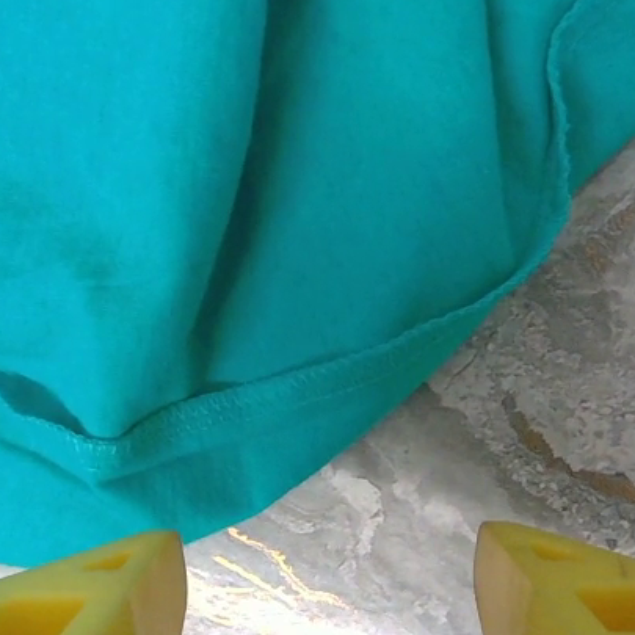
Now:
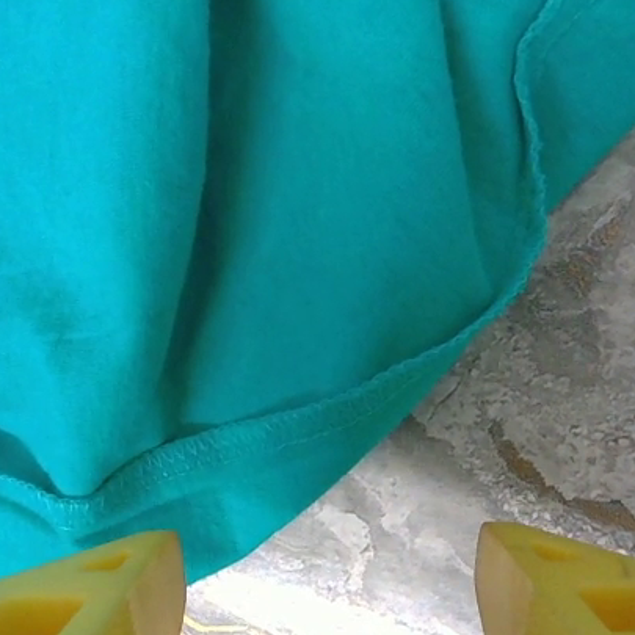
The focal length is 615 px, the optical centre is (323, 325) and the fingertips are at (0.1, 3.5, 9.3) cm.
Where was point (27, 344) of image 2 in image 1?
[64, 290]
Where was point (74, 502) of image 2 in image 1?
[102, 443]
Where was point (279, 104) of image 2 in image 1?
[325, 78]
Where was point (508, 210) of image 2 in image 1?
[534, 188]
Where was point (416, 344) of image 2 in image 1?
[442, 305]
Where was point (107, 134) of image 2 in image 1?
[164, 89]
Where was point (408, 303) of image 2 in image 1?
[437, 266]
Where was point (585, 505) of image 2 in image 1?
[591, 477]
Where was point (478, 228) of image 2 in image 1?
[506, 200]
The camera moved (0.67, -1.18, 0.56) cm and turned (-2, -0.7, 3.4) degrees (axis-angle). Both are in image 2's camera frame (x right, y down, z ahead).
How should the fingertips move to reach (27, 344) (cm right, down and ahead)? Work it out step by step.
Same point in image 1: (64, 290)
Lens distortion: small
With the camera's turn undone = (64, 290) rotated by (2, 0.7, -3.4) degrees = (70, 284)
Parallax in y = 284 - 344 = -60 px
Pixels from centre = 284 - 325 = -41 px
Depth = (focal length * move down - pixels from centre * move ahead) / parallax = (615 * (-1.18) - (-41) * 0.56) / (-60) = (-725.7 - (-22.96)) / (-60) = -702.74 / (-60) = 11.7 cm
Right of the camera = (x - centre x) * depth / focal length = (27 - 323) * 11.7 / 615 = -5.6 cm
Down from the camera = (y - centre y) * depth / focal length = (344 - 325) * 11.7 / 615 = 0.4 cm
From the fingertips = (right, down, depth) - fingertips = (-5.6, 0.4, 11.7) - (0.1, 3.5, 9.3) = (-5.7, -3.1, 2.4) cm
Would the fingertips close on that exact spot? no
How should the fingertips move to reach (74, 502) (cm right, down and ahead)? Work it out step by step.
Same point in image 1: (102, 443)
Lens distortion: small
With the camera's turn undone = (102, 443) rotated by (2, 0.7, -3.4) degrees = (118, 433)
Parallax in y = 433 - 502 = -69 px
Pixels from centre = 433 - 325 = 108 px
Depth = (focal length * move down - pixels from centre * move ahead) / parallax = (615 * (-1.18) - 108 * 0.56) / (-69) = (-725.7 - 60.48) / (-69) = -786.18 / (-69) = 11.4 cm
Right of the camera = (x - centre x) * depth / focal length = (74 - 323) * 11.4 / 615 = -4.6 cm
Down from the camera = (y - centre y) * depth / focal length = (502 - 325) * 11.4 / 615 = 3.3 cm
From the fingertips = (right, down, depth) - fingertips = (-4.6, 3.3, 11.4) - (0.1, 3.5, 9.3) = (-4.7, -0.2, 2.1) cm
Would the fingertips close on that exact spot? no
